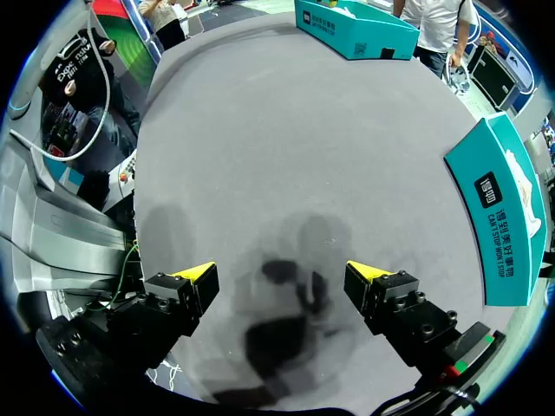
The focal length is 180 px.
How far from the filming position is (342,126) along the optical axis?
0.991 feet

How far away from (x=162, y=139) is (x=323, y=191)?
14.28 inches

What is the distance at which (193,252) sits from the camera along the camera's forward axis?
25.2cm

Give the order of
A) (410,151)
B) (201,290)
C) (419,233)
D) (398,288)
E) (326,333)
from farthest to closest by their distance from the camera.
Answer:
(410,151) > (419,233) > (326,333) > (201,290) > (398,288)

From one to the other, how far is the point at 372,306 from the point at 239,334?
0.220 metres

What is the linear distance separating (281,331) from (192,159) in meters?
0.323

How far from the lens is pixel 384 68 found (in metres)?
0.364

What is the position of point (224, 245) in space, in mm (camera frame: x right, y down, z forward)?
(-84, 67, 252)

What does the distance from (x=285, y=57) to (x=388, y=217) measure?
0.474 meters

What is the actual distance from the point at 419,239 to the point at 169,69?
888 mm

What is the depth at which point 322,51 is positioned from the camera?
40.2 cm

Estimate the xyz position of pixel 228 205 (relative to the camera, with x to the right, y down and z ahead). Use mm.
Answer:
(-81, 9, 271)

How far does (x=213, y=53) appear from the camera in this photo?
18.15 inches

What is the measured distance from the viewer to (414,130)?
29.0 cm

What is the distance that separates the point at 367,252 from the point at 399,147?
0.662 feet

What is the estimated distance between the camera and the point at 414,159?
0.883 feet

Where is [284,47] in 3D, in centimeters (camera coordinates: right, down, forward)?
(0.7, -47.2, 42.5)

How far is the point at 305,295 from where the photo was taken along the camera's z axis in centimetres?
22.1

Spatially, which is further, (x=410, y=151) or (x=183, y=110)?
(x=183, y=110)

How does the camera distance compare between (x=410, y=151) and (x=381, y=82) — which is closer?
(x=410, y=151)

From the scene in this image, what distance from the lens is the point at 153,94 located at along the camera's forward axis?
1.380 ft

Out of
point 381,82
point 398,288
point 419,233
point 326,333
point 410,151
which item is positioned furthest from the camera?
point 381,82

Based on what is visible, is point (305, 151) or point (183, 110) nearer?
point (305, 151)
